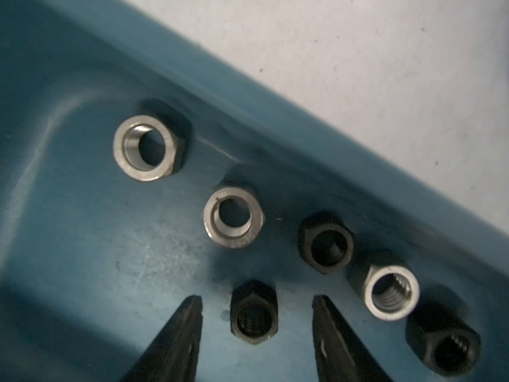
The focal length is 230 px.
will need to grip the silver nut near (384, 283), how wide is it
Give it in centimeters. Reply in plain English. Looks like 2.2 cm.
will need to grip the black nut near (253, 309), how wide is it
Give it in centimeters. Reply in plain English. Looks like 2.0 cm.
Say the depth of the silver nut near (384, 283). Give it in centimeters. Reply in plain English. I'd estimate 10.2 cm.
